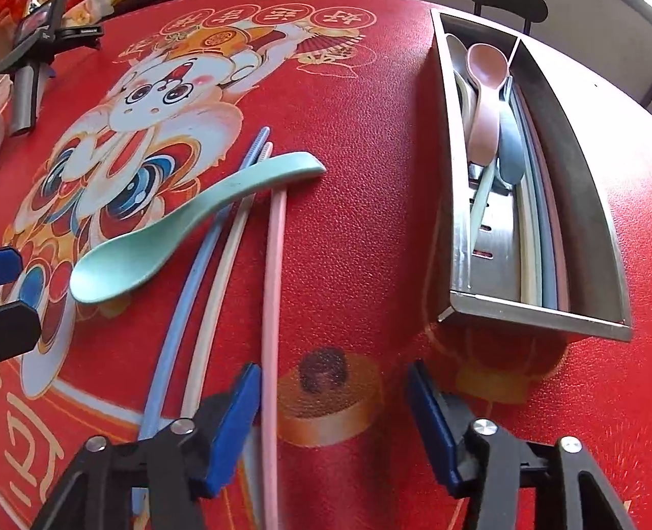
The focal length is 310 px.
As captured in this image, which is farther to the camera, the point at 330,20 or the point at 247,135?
the point at 330,20

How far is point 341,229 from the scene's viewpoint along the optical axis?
0.15 m

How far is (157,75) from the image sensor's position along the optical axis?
0.774 ft

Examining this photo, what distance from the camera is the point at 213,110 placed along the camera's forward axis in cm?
20.0

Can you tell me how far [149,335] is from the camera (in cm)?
13.3

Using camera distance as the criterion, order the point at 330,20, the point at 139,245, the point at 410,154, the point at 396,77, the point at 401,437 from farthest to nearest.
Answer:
the point at 330,20
the point at 396,77
the point at 410,154
the point at 139,245
the point at 401,437

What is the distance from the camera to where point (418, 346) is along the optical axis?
12.9 centimetres

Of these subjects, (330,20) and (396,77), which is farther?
(330,20)

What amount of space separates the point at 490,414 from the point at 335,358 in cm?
7.6

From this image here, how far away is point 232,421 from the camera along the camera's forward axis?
84mm

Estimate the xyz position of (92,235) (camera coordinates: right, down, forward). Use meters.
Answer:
(-0.149, -0.021, 0.159)

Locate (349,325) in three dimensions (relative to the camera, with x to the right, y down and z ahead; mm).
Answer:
(10, 26, 134)

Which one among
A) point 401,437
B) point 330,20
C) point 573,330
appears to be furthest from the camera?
point 330,20

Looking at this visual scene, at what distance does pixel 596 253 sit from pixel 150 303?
0.23 meters

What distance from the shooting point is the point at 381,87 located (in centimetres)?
20.5

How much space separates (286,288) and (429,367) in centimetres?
7.3

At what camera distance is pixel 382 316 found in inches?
5.33

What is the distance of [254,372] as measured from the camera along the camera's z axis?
0.11 m

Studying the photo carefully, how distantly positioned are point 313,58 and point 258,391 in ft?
0.83

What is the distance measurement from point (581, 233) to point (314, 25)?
0.31m

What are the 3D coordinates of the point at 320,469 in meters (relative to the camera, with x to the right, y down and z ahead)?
(-0.003, 0.083, 0.108)

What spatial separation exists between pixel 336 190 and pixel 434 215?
5.4 cm
